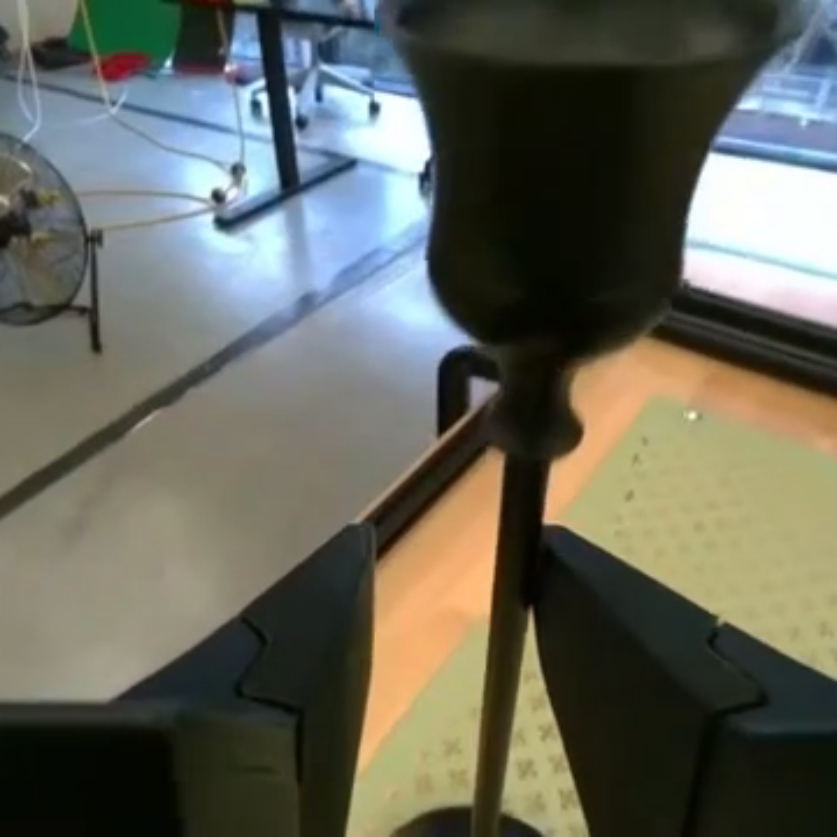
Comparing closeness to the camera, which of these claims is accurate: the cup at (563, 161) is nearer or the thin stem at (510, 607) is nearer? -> the cup is nearer
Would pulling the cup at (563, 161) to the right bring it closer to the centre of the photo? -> no
